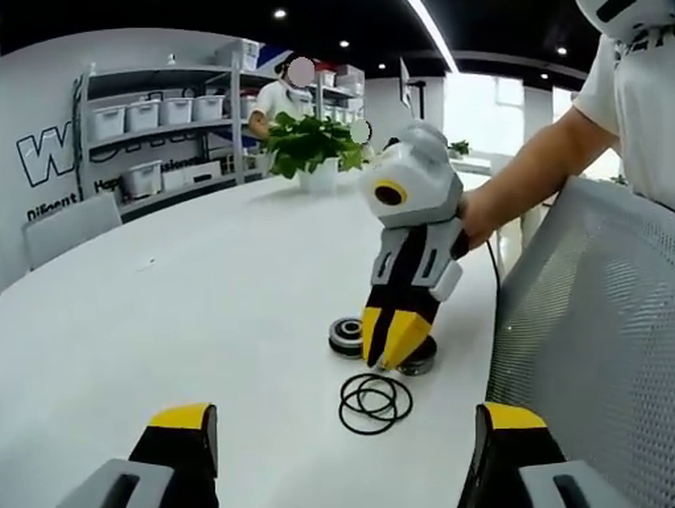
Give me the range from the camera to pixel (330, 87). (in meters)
Around 3.309 m
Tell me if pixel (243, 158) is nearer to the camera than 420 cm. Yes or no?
Yes
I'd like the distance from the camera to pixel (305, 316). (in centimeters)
Around 30.8 cm
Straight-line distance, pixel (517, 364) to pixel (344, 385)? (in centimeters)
Around 17.0 cm
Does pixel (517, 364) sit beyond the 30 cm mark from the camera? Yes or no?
No
